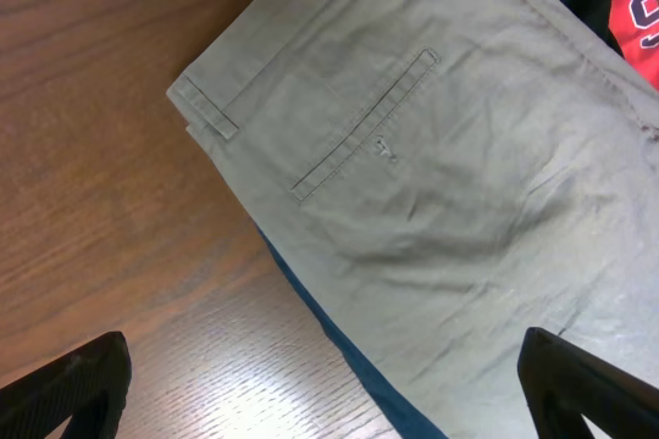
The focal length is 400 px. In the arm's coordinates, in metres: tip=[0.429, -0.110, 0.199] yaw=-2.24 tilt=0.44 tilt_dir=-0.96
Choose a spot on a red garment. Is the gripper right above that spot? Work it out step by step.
Red garment: pixel (637, 26)
Going straight down, the gripper lands at: (287, 265)
Gap right in the picture ≈ 0.282 m
Gap up in the picture ≈ 0.191 m
Picture right, in the arm's axes = (cos(yaw), sin(yaw)) = (cos(-2.24), sin(-2.24)) = (-0.620, -0.784)
Picture up, in the arm's axes = (-sin(yaw), cos(yaw)) = (0.784, -0.620)
Move = gap right * picture right + gap up * picture up = 0.282 * (-0.620, -0.784) + 0.191 * (0.784, -0.620) = (-0.025, -0.340) m
New position = tip + move = (0.429, -0.110) + (-0.025, -0.340) = (0.404, -0.450) m
Distance to move = sqrt((-0.025)^2 + (-0.340)^2) = 0.341 m
Lined up (within 0.02 m)? 0.341 >= 0.02, so no
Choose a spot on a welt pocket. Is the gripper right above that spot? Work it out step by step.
Welt pocket: pixel (380, 110)
Going straight down, the gripper lands at: (287, 265)
Gap right in the picture ≈ 0.062 m
Gap up in the picture ≈ 0.108 m
Picture right, in the arm's axes = (cos(yaw), sin(yaw)) = (cos(-2.24), sin(-2.24)) = (-0.620, -0.784)
Picture up, in the arm's axes = (-sin(yaw), cos(yaw)) = (0.784, -0.620)
Move = gap right * picture right + gap up * picture up = 0.062 * (-0.620, -0.784) + 0.108 * (0.784, -0.620) = (0.046, -0.116) m
New position = tip + move = (0.429, -0.110) + (0.046, -0.116) = (0.475, -0.226) m
Distance to move = sqrt(0.046^2 + (-0.116)^2) = 0.125 m
Lined up (within 0.02 m)? 0.125 >= 0.02, so no
